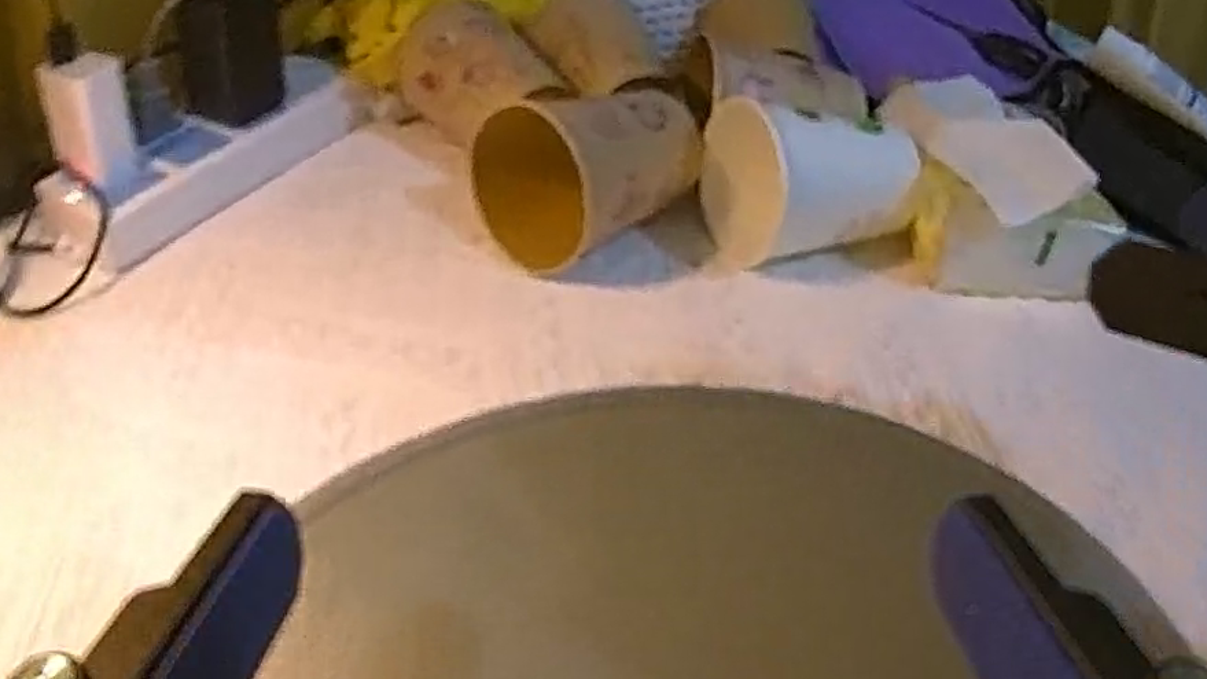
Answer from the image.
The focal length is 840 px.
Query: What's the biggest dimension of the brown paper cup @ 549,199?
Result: 0.101 meters
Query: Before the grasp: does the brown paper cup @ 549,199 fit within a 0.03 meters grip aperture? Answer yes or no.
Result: no
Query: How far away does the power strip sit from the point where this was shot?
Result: 0.358 meters
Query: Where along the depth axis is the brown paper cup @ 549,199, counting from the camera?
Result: 0.363 meters
